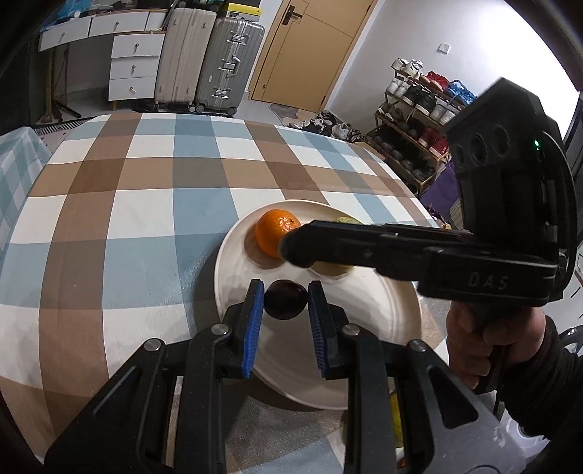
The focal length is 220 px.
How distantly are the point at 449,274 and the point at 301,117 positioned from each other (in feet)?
7.75

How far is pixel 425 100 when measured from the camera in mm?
1171

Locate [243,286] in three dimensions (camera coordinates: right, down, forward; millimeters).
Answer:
(-33, 45, 168)

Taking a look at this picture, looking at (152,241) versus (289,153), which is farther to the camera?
(289,153)

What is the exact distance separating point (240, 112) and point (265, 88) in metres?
0.59

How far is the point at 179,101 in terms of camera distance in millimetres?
1293

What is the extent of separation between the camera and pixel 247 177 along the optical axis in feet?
0.91

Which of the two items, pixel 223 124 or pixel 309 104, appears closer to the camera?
pixel 223 124

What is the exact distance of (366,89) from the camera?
6.425 ft

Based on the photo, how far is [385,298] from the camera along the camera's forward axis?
215 millimetres

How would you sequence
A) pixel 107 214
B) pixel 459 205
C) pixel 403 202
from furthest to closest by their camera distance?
pixel 459 205 > pixel 403 202 > pixel 107 214

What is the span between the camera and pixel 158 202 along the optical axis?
20.0 centimetres

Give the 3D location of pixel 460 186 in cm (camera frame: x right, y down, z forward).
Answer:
(14.8, -3.5, 14.4)

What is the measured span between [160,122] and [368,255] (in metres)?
0.37

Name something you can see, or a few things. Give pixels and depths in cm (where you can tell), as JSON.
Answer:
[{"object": "cream plate", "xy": [233, 263], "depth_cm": 17.0}, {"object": "dark plum", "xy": [285, 299], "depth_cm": 12.2}, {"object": "orange", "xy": [276, 236]}]

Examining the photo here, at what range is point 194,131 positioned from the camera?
31.3 cm

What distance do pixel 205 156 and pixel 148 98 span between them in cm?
148.4

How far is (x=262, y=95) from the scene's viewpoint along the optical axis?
81.09 inches
